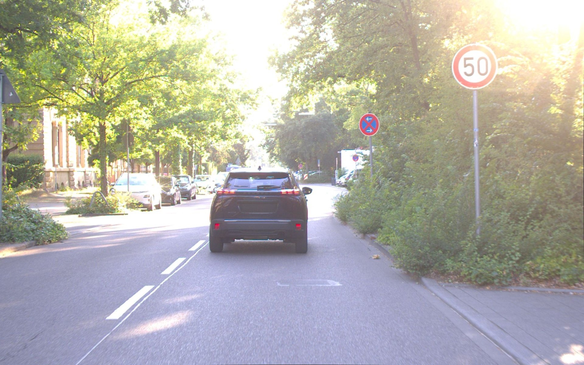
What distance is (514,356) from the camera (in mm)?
8366

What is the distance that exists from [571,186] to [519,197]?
1984 millimetres

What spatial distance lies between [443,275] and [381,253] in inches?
202

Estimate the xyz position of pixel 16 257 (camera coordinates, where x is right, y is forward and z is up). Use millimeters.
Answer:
(-4846, 18465, -1381)

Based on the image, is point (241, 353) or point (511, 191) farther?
point (511, 191)

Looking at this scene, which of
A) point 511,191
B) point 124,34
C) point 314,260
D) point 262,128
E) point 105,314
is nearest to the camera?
point 105,314

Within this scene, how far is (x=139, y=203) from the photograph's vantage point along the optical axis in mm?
41137

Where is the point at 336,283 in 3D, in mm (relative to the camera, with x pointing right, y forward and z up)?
(613, 13727, -1372)

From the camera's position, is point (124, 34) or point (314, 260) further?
point (124, 34)

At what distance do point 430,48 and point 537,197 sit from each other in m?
17.8

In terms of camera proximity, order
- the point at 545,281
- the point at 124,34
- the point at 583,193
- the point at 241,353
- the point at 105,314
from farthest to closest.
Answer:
the point at 124,34 > the point at 583,193 > the point at 545,281 > the point at 105,314 > the point at 241,353

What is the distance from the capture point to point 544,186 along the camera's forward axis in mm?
14951

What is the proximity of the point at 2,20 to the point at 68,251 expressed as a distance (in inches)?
250

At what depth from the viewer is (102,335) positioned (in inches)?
367

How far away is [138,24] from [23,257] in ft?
78.4

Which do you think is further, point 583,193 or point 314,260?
point 314,260

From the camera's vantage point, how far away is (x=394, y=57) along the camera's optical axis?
33.1m

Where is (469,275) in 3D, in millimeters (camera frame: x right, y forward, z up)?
(2276, 13219, -1211)

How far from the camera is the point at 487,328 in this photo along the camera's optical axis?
380 inches

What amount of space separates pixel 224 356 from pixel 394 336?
1794mm

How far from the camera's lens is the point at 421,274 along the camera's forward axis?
45.8 feet

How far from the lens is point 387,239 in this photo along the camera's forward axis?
66.6ft

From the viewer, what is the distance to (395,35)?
29.2m
